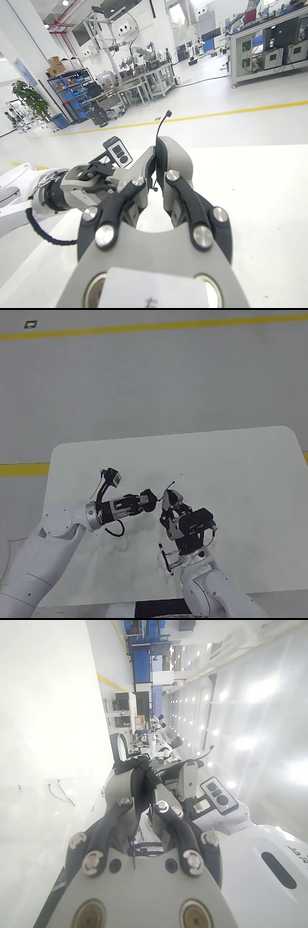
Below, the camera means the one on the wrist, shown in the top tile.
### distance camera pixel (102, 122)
3772 mm.

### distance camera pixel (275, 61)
2124 mm.

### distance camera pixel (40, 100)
4467 mm.

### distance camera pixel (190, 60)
5315 mm.

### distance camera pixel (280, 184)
315 mm.

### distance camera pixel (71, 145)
3298 mm.

